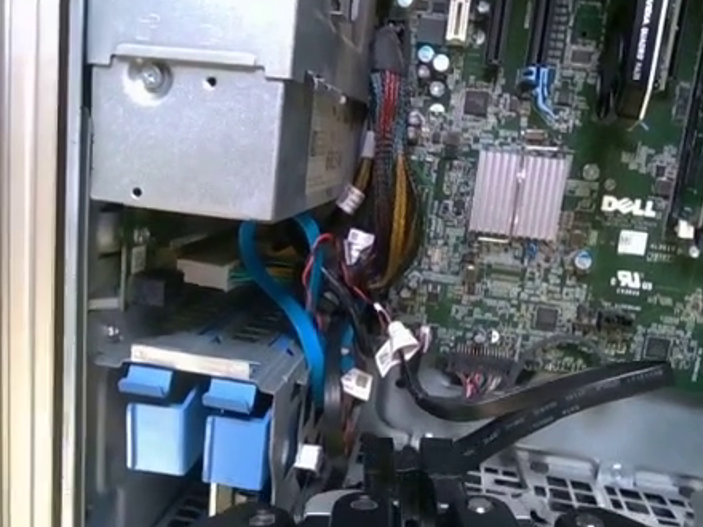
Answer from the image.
(1) How distant is the green motherboard at (591, 261) from the small ribbed silver heatsink at (520, 189), in centimetres?
Solution: 5.3
(2) Check which of the spot at (272, 438) and the perforated grey metal panel at (560, 489) is farther from the camera.
Solution: perforated grey metal panel at (560, 489)
(3) What's the z-distance of the spot at (365, 513) from the camera, in centimetres?
Solution: 11.0
(4) Determine whether the small ribbed silver heatsink at (520, 189) is located at a distance greater than 69 cm from the camera. Answer yes or no.
Solution: no
(5) Calculate the distance from the spot at (401, 34) to the spot at (480, 98). I need it in centimetres.
Solution: 5.3
